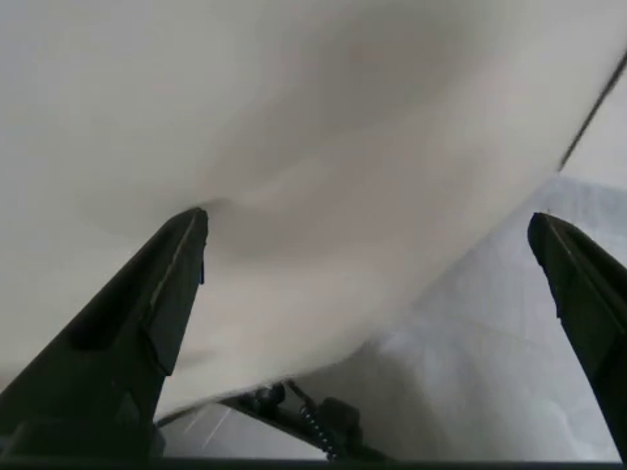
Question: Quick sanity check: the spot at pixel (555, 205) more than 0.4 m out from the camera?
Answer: yes

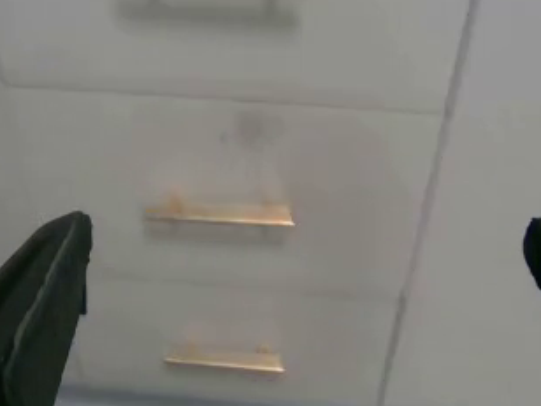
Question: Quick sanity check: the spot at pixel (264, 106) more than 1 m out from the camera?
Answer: no

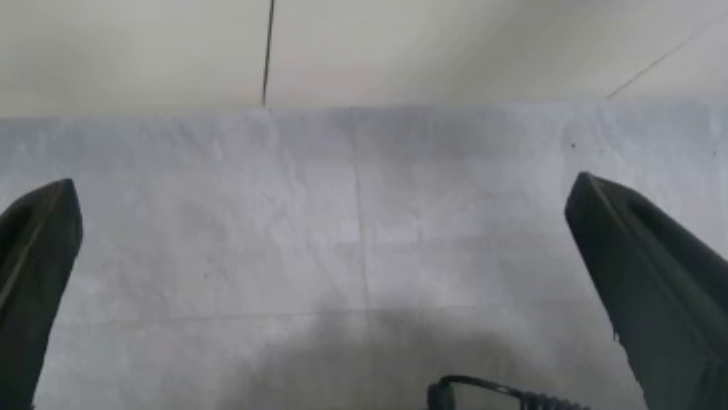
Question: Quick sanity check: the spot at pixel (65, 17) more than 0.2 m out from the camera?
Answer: yes

